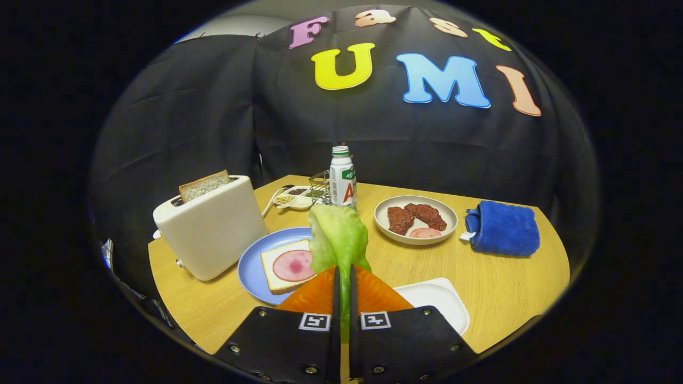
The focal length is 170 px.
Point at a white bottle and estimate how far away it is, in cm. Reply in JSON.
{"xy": [342, 178], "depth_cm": 38.7}
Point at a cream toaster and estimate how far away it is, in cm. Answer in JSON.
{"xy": [211, 229], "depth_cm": 23.4}
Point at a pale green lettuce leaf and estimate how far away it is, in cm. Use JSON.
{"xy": [339, 238], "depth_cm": 15.7}
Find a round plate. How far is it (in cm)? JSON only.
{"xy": [415, 220], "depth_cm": 42.0}
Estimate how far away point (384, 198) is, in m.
0.575
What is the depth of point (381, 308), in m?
0.078
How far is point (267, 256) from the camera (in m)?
0.280
